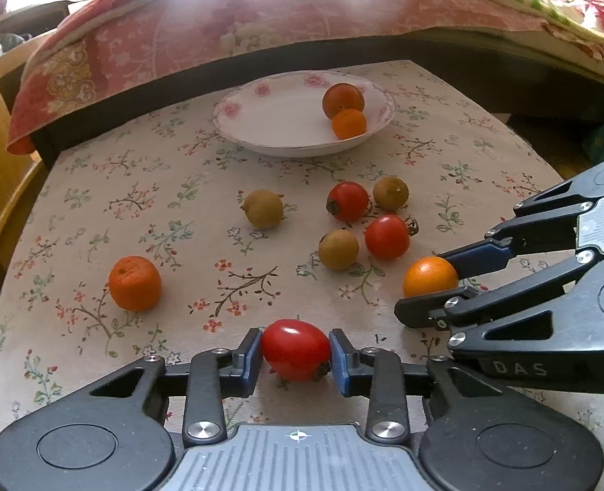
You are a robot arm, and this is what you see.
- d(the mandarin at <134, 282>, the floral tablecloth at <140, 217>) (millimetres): 97
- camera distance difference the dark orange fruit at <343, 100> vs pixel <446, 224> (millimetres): 59
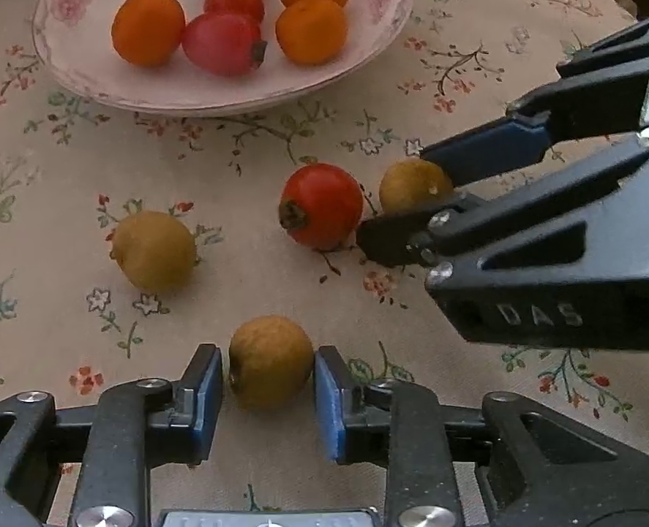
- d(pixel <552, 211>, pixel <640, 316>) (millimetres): 40
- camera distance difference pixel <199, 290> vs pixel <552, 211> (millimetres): 69
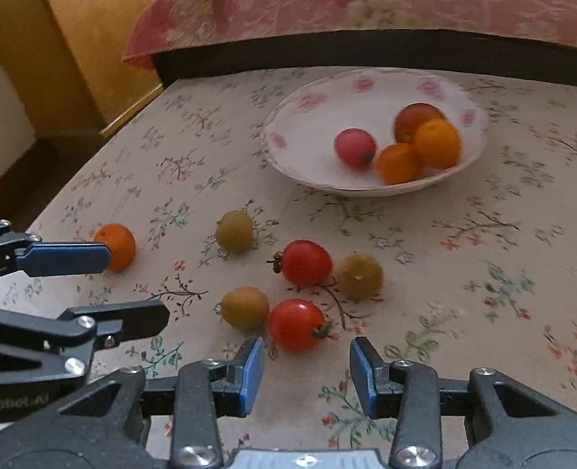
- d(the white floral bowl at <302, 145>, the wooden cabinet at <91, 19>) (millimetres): 747
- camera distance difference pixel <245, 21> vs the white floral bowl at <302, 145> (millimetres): 116
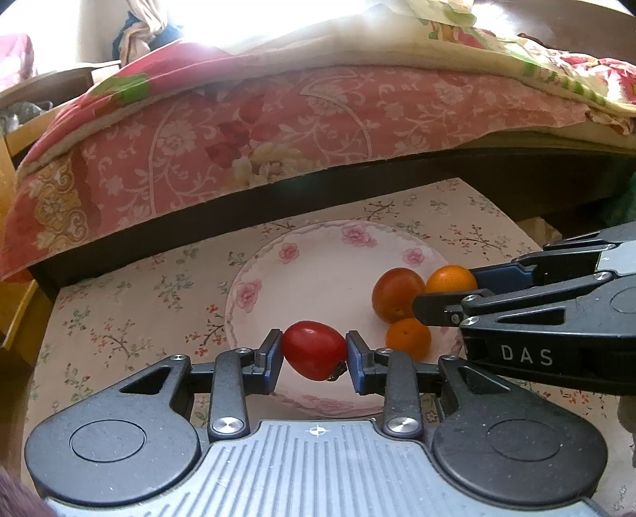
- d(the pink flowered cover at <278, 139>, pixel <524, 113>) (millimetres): 377
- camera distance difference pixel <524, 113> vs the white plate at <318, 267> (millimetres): 59
